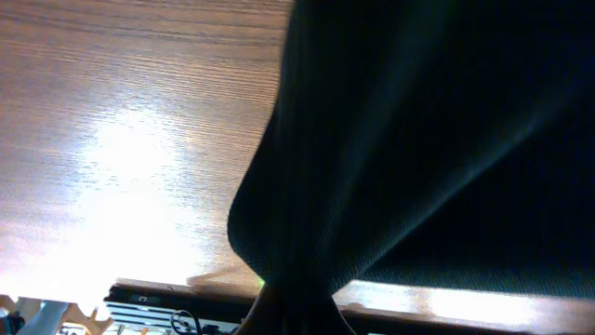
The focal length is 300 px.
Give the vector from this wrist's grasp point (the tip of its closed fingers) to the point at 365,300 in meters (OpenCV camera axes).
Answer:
(0.083, 0.128, 0.273)

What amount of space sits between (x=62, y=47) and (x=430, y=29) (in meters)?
0.25

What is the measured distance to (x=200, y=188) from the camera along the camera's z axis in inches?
10.98

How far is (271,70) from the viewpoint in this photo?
20.8cm

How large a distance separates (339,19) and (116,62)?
15.9 cm

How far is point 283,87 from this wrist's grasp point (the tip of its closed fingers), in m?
0.14

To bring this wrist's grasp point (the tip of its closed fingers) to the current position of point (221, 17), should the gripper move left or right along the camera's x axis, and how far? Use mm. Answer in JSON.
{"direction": "left", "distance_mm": 48}

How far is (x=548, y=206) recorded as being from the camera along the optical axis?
192 millimetres

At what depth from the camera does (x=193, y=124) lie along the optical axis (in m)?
0.24

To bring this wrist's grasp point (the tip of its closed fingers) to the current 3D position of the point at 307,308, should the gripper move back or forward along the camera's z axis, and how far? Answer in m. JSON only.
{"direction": "back", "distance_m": 0.031}

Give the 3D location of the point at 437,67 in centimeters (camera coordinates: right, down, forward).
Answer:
(8.7, -6.3, 18.8)

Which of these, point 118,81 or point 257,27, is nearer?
point 257,27

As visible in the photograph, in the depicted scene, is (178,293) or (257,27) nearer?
(257,27)

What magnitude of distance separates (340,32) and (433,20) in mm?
56

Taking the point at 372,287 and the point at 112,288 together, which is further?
the point at 112,288

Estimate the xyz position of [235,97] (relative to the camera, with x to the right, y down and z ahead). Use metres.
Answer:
(-0.046, -0.052, 0.222)

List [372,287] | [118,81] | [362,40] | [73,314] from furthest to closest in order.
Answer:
1. [73,314]
2. [372,287]
3. [118,81]
4. [362,40]

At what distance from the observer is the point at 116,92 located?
0.23 meters

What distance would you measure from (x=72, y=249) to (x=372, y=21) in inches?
15.82

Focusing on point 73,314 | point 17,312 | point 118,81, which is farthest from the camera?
point 73,314

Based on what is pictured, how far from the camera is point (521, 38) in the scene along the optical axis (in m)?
0.18

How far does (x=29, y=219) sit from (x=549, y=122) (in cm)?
48.3

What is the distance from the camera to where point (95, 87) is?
0.23 meters

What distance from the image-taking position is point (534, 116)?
194mm

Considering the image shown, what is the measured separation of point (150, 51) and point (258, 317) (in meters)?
0.21

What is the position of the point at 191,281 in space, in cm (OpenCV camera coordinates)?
(-13.4, 14.0, 37.3)

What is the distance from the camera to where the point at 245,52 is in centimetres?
20.2
